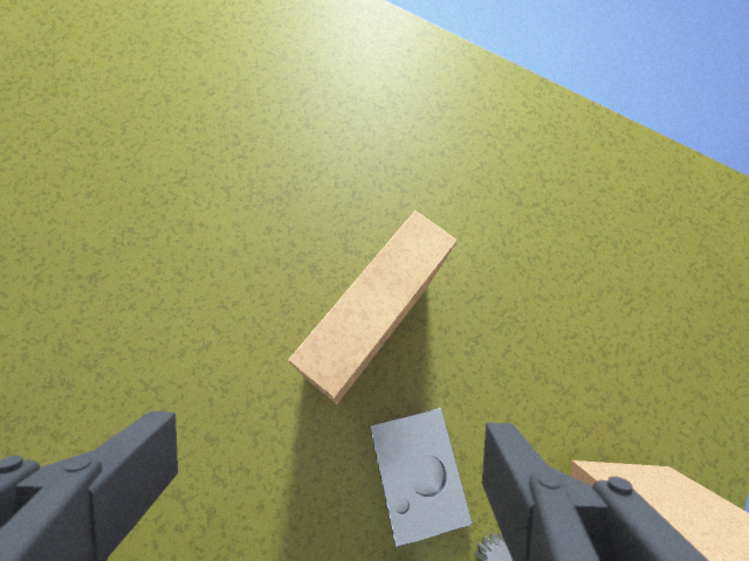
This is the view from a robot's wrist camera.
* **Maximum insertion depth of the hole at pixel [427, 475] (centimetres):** 1 centimetre
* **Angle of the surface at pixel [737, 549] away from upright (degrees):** 18 deg
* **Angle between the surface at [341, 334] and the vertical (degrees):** 90 deg
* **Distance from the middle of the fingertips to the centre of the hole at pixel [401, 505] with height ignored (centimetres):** 8 centimetres
